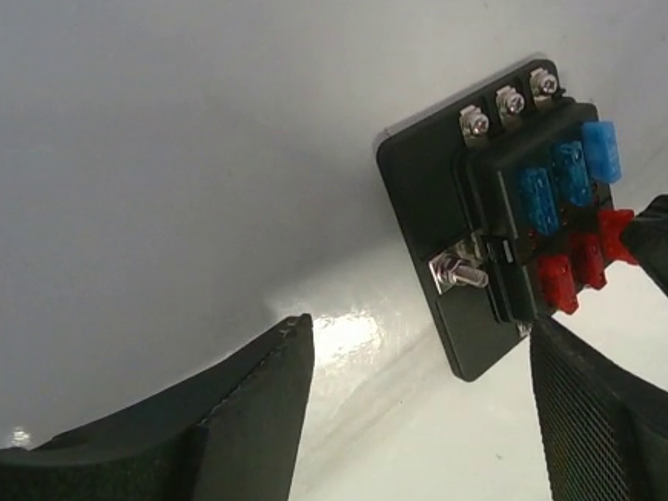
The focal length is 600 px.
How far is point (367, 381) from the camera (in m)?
0.176
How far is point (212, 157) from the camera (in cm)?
13.6
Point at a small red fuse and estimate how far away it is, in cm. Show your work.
Location: (613, 220)
Edge pixels: (615, 211), (619, 259)
Apparent span = sqrt((619 - 615)^2 + (259 - 211)^2) = 48 px
True span: about 1.5 cm
Depth = focal length * true span / apparent span = 600 * 1.5 / 48 = 18.8 cm
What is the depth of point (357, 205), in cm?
16.1
